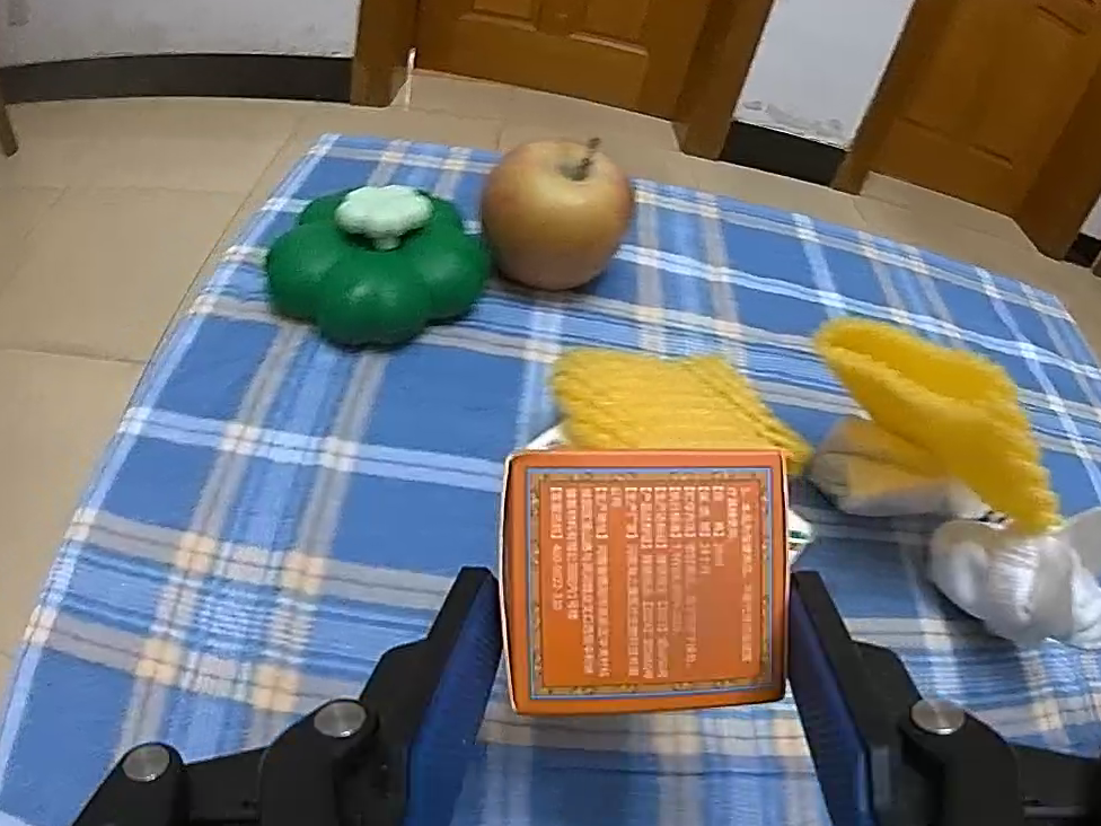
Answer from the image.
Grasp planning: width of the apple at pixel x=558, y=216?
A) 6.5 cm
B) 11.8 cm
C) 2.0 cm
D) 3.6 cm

A) 6.5 cm

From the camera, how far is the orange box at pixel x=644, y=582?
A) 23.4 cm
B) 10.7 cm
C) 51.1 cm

B) 10.7 cm

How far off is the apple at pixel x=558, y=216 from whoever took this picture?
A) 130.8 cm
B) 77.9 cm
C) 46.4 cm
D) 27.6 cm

D) 27.6 cm

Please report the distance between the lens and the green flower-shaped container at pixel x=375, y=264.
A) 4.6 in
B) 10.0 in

B) 10.0 in

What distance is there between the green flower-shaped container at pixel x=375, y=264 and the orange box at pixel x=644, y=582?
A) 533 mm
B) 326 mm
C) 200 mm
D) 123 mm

C) 200 mm

